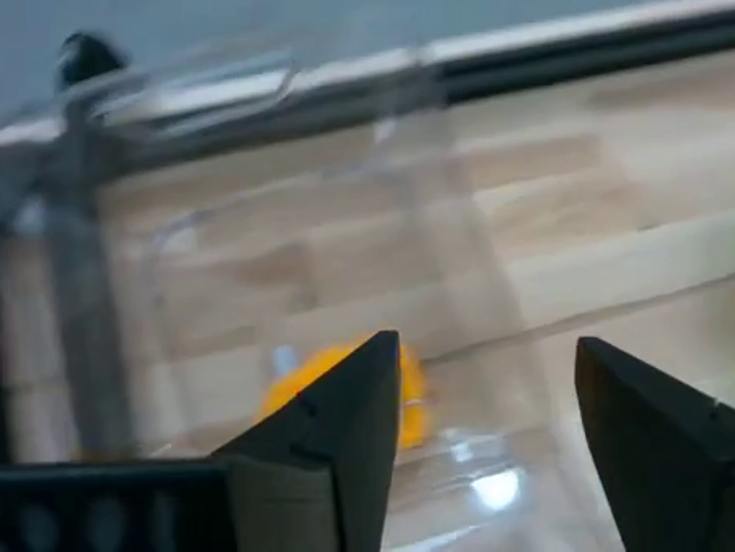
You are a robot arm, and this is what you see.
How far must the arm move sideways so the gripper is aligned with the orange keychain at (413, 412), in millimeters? left by 28
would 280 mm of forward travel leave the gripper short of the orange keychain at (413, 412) no
